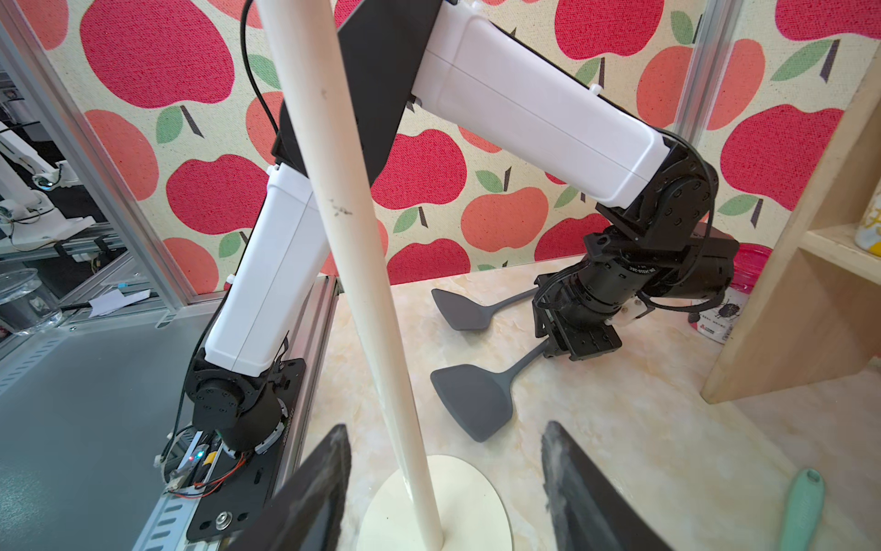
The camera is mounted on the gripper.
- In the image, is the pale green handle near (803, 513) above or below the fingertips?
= below
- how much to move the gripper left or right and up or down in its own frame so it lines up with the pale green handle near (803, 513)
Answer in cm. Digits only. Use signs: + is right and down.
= (+31.9, +22.0)
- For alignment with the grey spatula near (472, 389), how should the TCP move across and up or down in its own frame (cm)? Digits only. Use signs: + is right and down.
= (+3.5, +21.4)
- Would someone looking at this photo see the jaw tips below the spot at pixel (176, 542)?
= no
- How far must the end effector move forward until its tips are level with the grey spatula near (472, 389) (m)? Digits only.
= 0.219
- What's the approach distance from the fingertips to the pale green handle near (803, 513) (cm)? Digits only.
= 9.3
